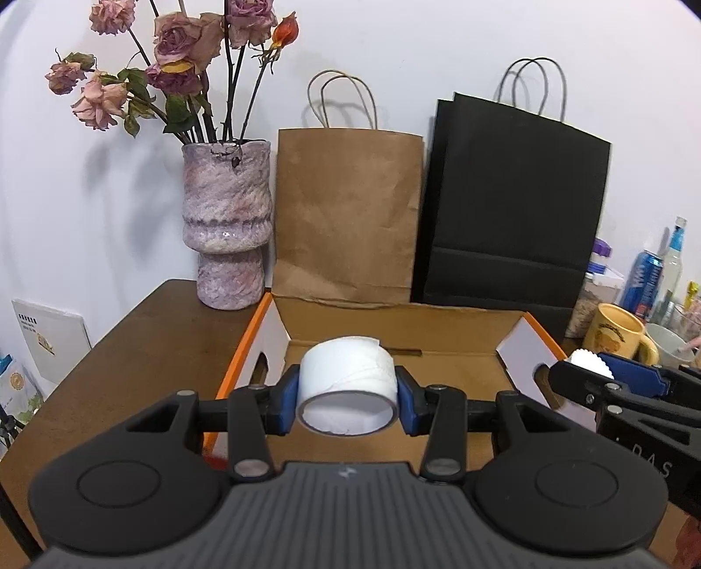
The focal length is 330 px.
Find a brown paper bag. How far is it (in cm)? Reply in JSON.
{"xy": [349, 186], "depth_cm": 43.0}
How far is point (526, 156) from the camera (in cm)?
34.7
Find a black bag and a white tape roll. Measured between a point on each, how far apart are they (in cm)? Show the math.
Black bag: at (517, 182), depth ≈ 36.3 cm
White tape roll: at (329, 380), depth ≈ 11.8 cm
Gap across the image ≈ 28.2 cm
Depth gap = 36.3 - 11.8 = 24.5 cm
Straight-line distance = √(gap across the image² + depth gap²) = √(28.2² + 24.5²) = 37.4 cm
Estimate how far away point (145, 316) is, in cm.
42.3
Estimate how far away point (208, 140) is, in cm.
36.6
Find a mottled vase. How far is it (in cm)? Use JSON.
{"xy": [227, 206], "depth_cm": 38.6}
